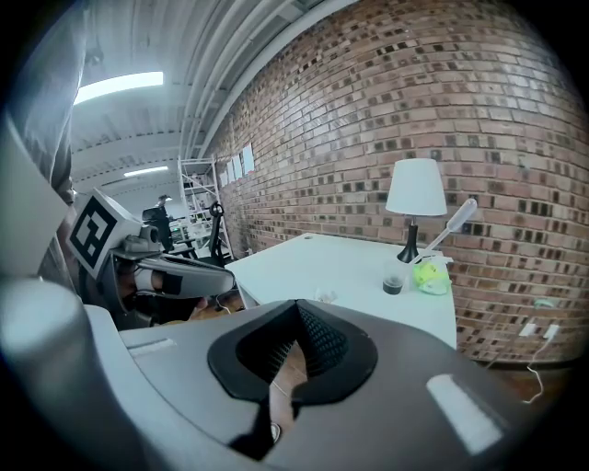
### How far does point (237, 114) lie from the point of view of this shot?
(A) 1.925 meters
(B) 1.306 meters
B

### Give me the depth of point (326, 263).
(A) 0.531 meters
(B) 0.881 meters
A

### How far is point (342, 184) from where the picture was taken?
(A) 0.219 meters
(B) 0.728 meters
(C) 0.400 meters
B

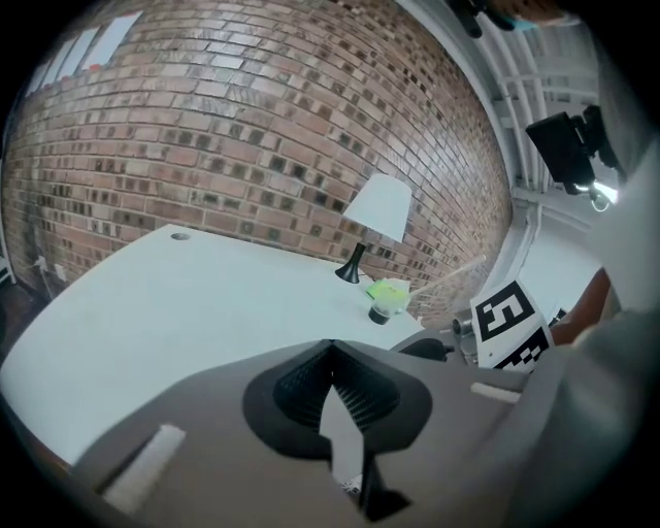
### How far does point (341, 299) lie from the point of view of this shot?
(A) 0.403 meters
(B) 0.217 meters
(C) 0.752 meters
A

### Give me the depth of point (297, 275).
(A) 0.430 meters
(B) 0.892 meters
A

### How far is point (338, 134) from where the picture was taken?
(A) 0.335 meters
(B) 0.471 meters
B

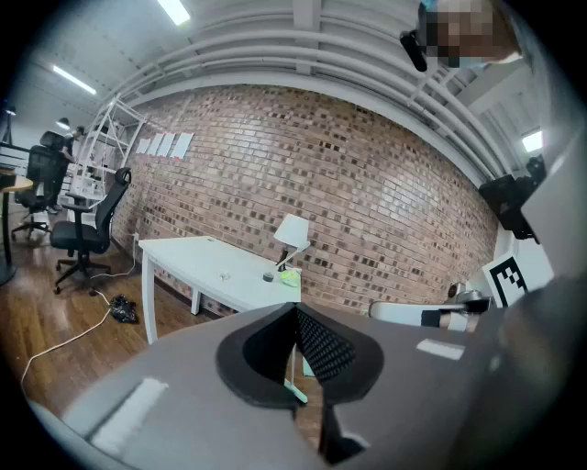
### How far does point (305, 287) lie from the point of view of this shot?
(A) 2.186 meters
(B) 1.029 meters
B

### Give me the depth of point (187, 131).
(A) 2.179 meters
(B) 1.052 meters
B

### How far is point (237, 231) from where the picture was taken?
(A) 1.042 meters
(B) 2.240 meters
A

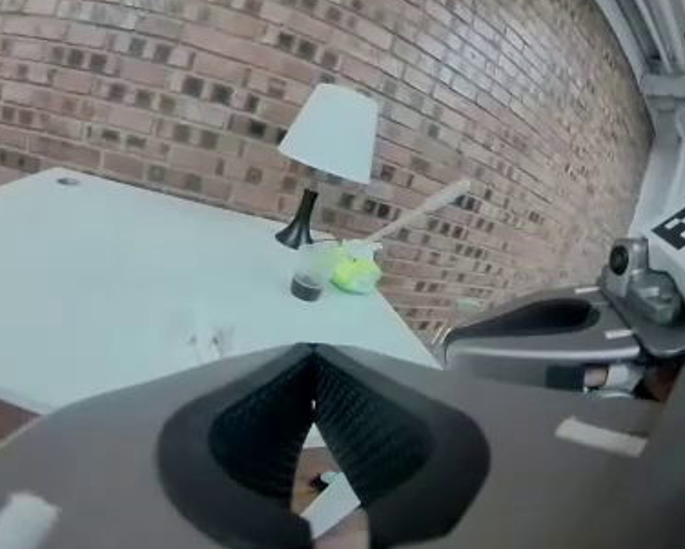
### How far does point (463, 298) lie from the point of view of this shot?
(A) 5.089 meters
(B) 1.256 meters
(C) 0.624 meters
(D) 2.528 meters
B

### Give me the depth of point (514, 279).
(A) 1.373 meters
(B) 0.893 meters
A

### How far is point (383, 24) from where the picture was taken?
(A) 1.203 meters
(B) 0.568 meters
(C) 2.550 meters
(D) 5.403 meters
B

